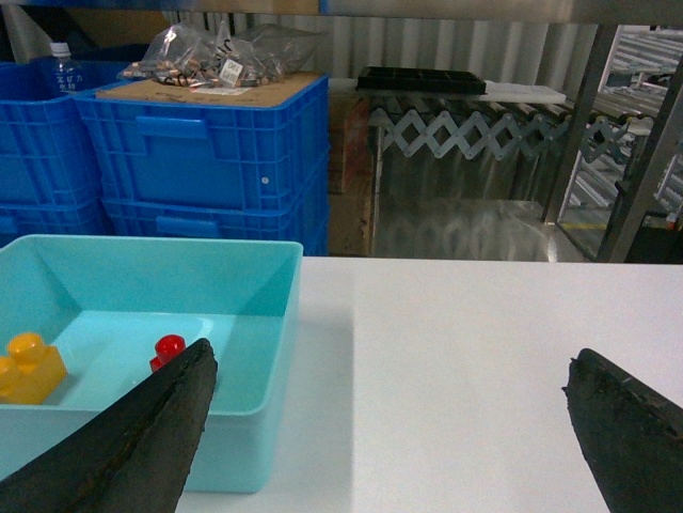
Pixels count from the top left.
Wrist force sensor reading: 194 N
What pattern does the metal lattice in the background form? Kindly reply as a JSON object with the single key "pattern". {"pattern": "criss-cross"}
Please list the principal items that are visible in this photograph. The view includes a light teal bin holding a yellow object and a red object, a white tabletop, stacked blue crates, clear plastic bags, a bottle and two dark gripper fingers.
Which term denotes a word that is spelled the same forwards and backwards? Such a word is called a palindrome.
The blue box at x=256, y=426: how far in front of the fingers, along the direction the hand points in centimeters? 12.0
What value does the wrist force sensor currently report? The wrist force sensor reports 194 N.
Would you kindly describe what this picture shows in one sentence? The picture shows a white work surface seen between two dark gripper fingers, with a light teal bin containing small colourful objects on the left and blue crates and metal equipment behind.
For the blue box at x=256, y=426, what's the left/right correction for the gripper in centimeters? left by 7.2
